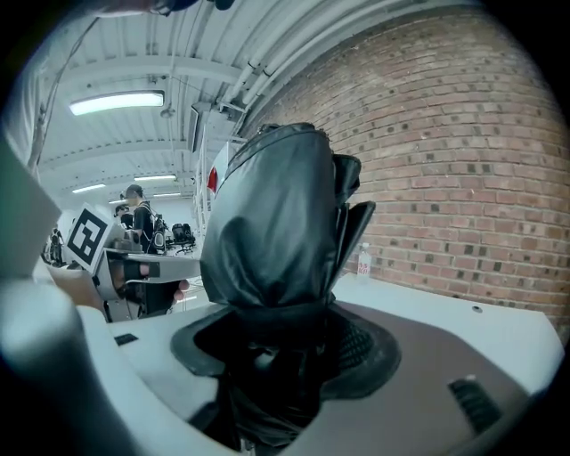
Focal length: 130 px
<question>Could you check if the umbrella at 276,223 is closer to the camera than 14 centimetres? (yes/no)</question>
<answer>yes</answer>
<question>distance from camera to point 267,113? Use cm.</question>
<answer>Roughly 128.3 centimetres.</answer>
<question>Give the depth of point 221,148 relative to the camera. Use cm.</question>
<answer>It's 115.0 centimetres away.</answer>
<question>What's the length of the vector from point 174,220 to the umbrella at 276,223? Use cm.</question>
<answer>Estimated: 580.0 centimetres.</answer>
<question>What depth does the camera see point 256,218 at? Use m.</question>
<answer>About 0.078 metres from the camera.</answer>
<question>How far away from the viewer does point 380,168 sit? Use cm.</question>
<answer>Estimated at 57.6 centimetres.</answer>
